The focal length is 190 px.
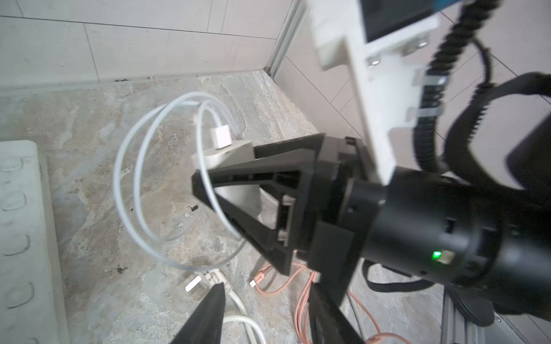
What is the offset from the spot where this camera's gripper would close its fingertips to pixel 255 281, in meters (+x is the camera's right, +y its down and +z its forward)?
(-0.014, 0.076, 0.171)

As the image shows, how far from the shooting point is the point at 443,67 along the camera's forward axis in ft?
0.281

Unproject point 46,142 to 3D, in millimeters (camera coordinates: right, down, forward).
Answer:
(-285, -50, 249)

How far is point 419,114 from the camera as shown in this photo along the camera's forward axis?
0.095 meters

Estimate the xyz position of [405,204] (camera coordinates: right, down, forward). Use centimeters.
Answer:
(6.7, 1.0, 9.3)

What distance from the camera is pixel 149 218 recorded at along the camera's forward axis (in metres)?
0.257

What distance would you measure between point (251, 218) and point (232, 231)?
0.054 ft

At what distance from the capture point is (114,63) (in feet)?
1.138

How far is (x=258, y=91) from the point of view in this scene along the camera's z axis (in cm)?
52.3

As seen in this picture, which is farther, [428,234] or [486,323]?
[486,323]

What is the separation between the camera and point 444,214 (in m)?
0.090

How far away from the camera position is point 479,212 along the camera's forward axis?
3.45 inches

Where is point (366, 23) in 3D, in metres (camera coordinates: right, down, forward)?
(0.042, -0.062, 0.080)

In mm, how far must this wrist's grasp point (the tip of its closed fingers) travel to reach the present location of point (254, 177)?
56

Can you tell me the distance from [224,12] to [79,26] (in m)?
0.256

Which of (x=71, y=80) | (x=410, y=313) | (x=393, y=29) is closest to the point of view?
(x=393, y=29)

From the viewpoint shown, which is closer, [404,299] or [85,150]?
[85,150]

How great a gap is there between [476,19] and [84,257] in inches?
13.39

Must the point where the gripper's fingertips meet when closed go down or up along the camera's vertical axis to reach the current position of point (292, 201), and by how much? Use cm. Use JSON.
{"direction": "up", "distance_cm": 4.2}

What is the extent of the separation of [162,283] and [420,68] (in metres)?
0.288

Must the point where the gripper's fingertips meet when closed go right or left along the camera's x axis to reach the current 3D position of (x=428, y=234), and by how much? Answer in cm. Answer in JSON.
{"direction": "right", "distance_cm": 7.7}

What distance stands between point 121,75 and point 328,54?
1.420 ft

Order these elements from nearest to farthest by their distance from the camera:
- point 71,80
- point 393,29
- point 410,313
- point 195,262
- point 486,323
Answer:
point 393,29 → point 195,262 → point 71,80 → point 410,313 → point 486,323

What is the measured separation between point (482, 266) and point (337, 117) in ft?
1.790

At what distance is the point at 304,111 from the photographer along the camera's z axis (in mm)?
639

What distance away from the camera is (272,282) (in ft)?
0.932

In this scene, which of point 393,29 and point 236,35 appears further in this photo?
point 236,35
